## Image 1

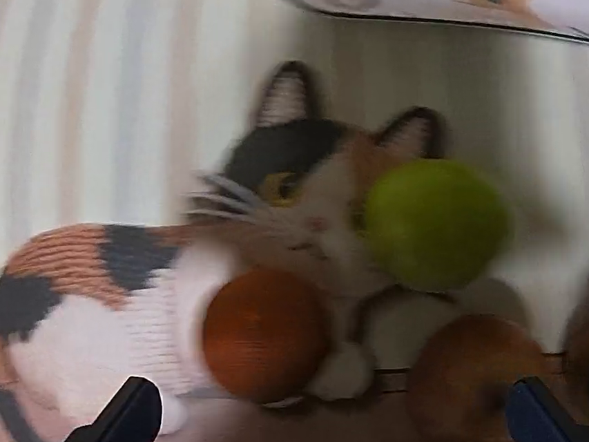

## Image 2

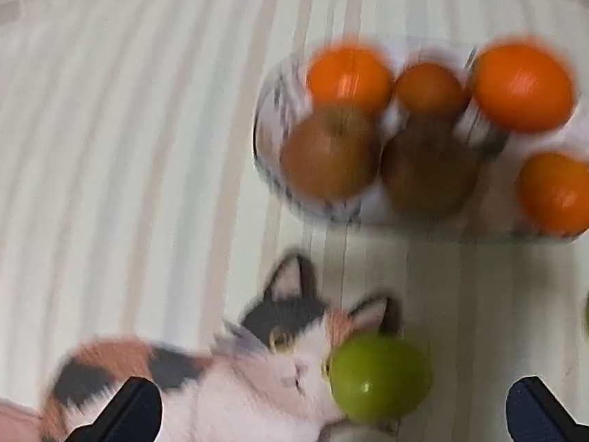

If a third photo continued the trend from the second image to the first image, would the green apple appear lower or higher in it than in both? Higher
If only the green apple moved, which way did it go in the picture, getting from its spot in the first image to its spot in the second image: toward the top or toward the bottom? Toward the bottom
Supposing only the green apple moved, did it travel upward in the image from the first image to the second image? No
